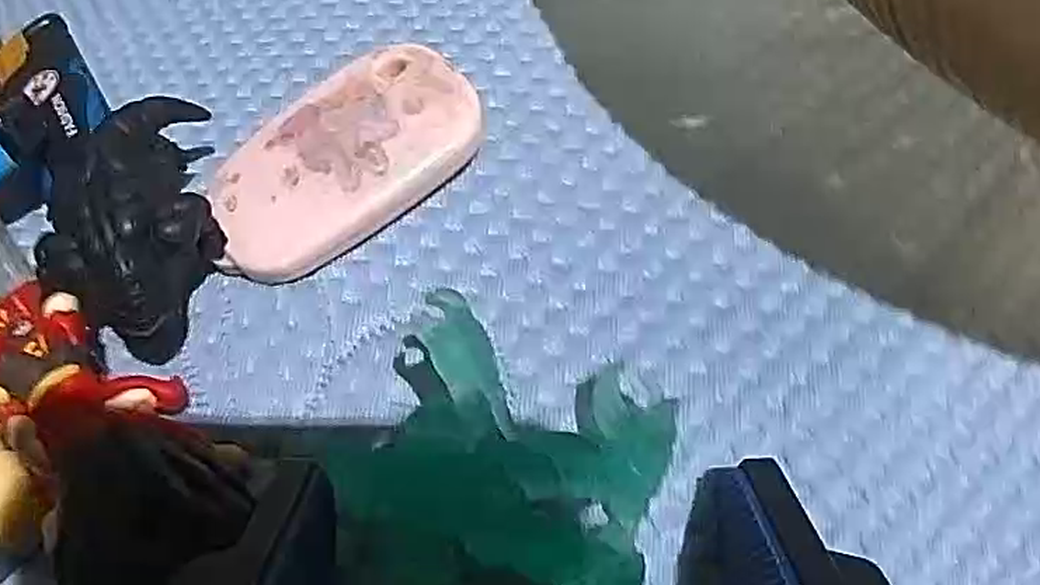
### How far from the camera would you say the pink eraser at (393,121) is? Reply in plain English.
About 0.157 m from the camera.

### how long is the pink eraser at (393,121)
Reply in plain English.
Around 0.054 m long.

